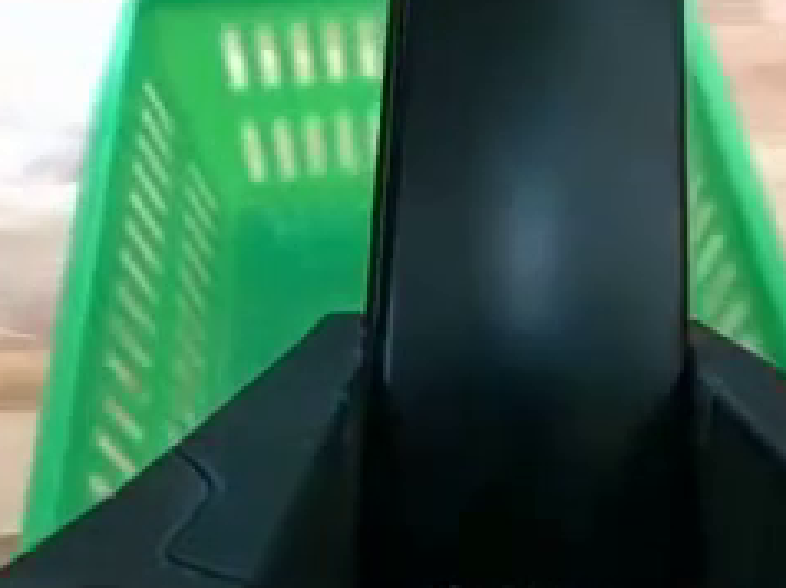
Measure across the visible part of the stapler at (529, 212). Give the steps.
Real span ≈ 2.8 cm
Endpoints: (378, 211), (685, 215)
Span in pixels = √((685 − 378)² + (215 − 211)²) = 307 px
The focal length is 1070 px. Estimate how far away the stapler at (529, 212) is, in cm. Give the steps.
Distance from the camera = focal length × real span ÷ span in pixels = 1070 × 2.8 ÷ 307 = 9.8 cm
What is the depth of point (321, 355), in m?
0.096
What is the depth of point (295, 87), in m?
0.238
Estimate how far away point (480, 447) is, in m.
0.089
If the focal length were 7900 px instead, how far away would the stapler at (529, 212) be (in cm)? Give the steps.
Distance from the camera = focal length × real span ÷ span in pixels = 7900 × 2.8 ÷ 307 = 72.1 cm
